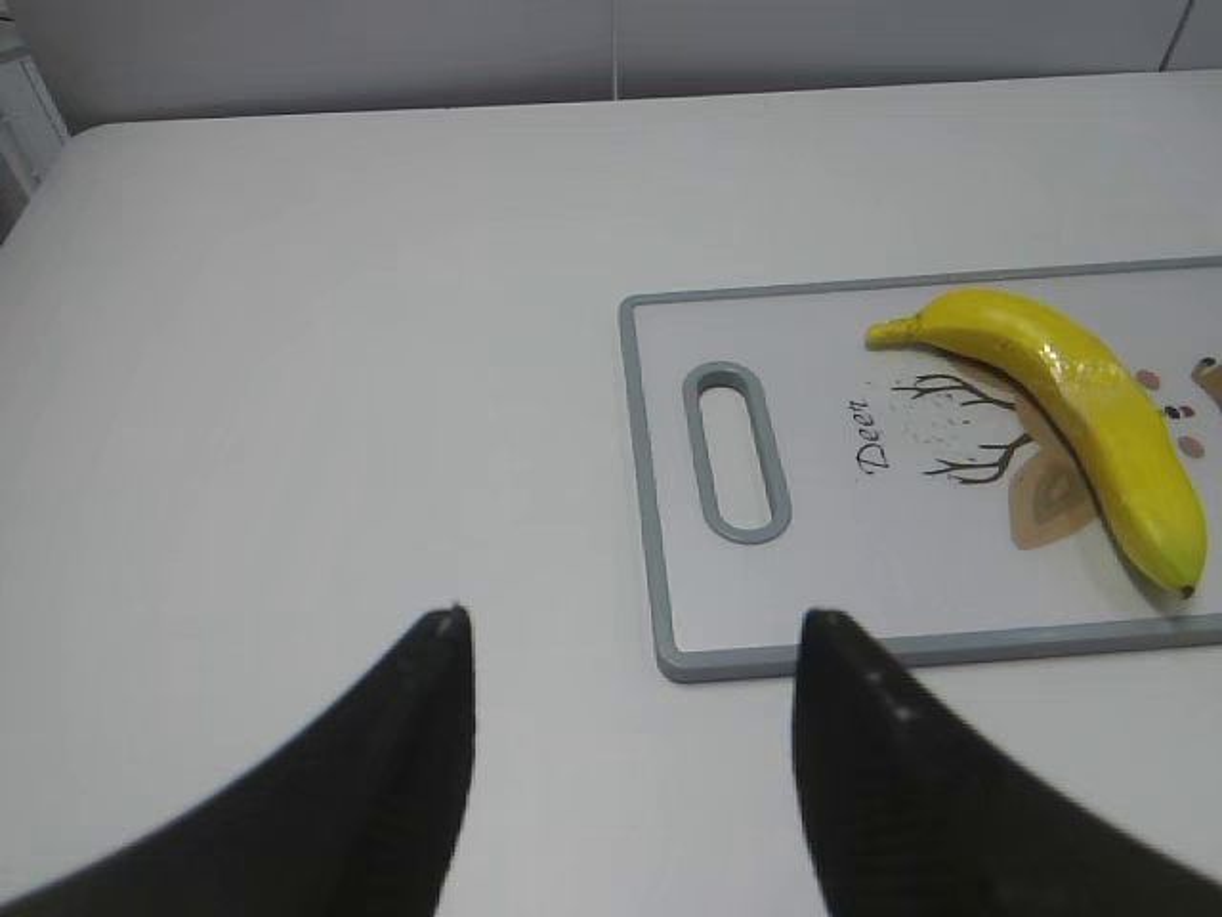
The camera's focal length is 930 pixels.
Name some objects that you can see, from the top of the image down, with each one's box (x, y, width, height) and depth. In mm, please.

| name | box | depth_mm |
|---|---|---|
| white cutting board | [621, 260, 601, 420] | 413 |
| yellow banana | [867, 288, 340, 310] | 402 |

